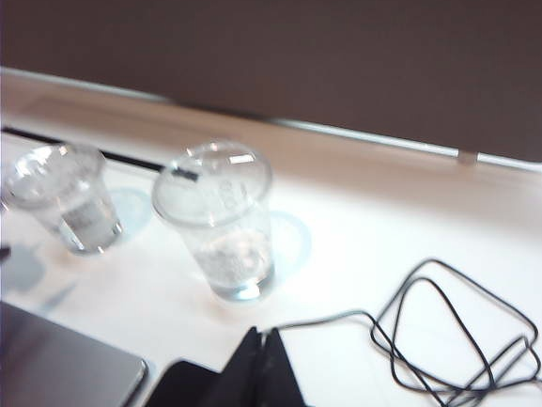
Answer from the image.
Measure how far the coffee cup at pixel 66,196 is from the gripper's fingertips.
38.5cm
